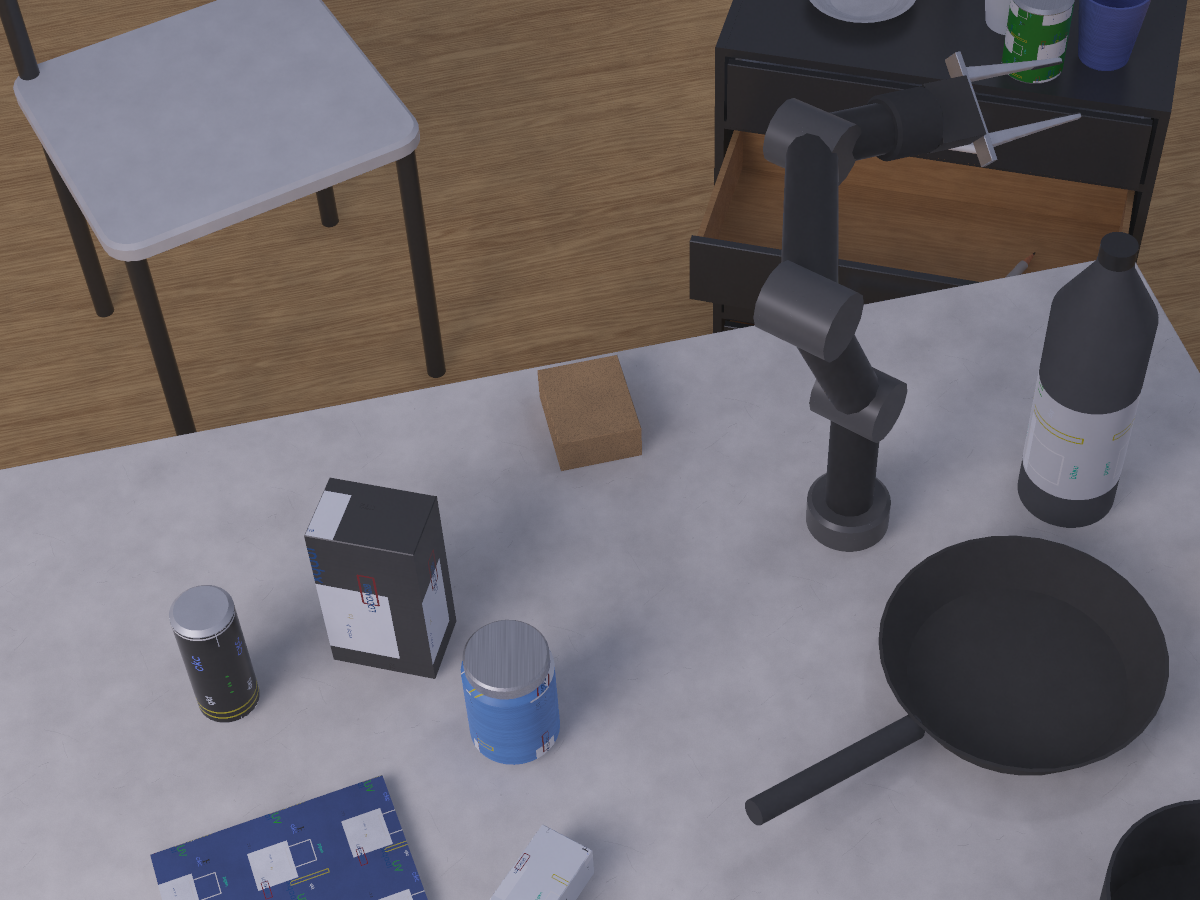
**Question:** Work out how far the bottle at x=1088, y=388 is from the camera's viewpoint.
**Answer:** about 1.68 meters

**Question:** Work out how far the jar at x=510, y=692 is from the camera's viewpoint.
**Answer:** about 1.60 meters

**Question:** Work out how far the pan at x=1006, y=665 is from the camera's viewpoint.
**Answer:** about 1.72 meters

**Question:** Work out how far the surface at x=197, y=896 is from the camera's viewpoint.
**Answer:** about 1.60 meters

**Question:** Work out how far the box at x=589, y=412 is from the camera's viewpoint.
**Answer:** about 1.88 meters

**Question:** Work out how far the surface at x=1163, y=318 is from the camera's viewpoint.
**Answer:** about 1.99 meters

